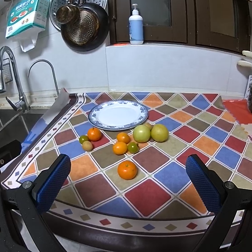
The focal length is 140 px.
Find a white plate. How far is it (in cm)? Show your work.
Position in the image: (118, 114)
Opposite edges: (88, 115), (147, 115)
Size in pixels = 147 - 88 = 59 px
Physical size ~ 21.7 cm
Depth = focal length * physical size / size in pixels = 140 * 21.7 / 59 = 51.5 cm
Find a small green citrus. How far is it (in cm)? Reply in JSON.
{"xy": [133, 147], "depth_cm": 33.8}
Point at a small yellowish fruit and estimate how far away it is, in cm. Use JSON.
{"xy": [87, 145], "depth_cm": 35.3}
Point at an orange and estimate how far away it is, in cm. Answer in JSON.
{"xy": [94, 134], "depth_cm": 38.5}
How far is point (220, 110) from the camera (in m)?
0.511
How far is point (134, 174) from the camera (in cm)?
27.0
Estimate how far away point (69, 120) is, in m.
0.510
